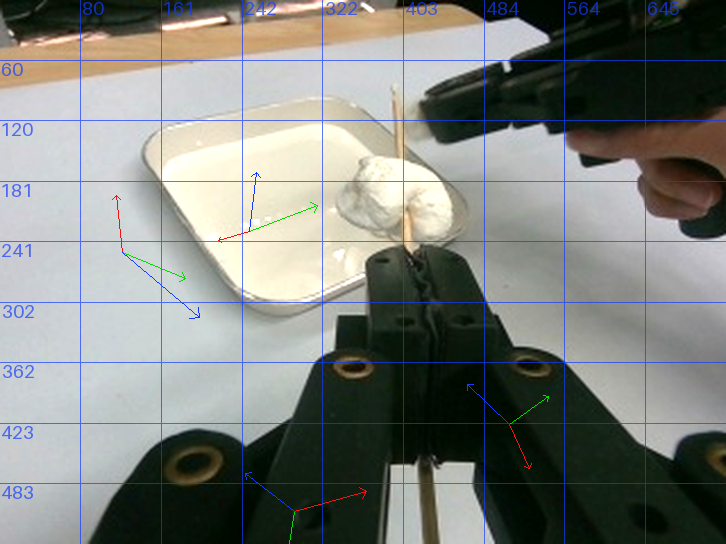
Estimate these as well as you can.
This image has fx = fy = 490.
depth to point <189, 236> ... 0.261 m
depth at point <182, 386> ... 0.205 m
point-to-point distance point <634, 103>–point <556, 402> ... 0.153 m
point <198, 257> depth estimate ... 0.253 m
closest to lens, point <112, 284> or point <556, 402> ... point <556, 402>
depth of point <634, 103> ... 0.176 m
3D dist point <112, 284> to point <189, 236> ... 0.046 m
